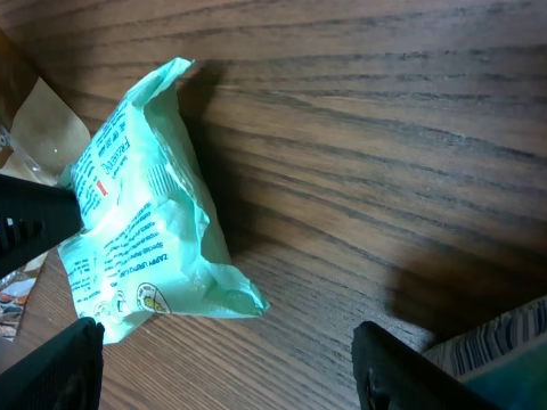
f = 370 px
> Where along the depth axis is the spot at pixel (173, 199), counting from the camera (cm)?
10.6 centimetres
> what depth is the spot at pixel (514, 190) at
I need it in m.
0.085 metres
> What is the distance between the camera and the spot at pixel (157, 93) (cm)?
10.7 centimetres
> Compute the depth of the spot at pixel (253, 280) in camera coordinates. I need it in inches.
5.2 inches
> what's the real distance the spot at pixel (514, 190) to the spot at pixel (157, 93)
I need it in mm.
94 millimetres
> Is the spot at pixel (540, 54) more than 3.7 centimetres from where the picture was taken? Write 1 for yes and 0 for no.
1
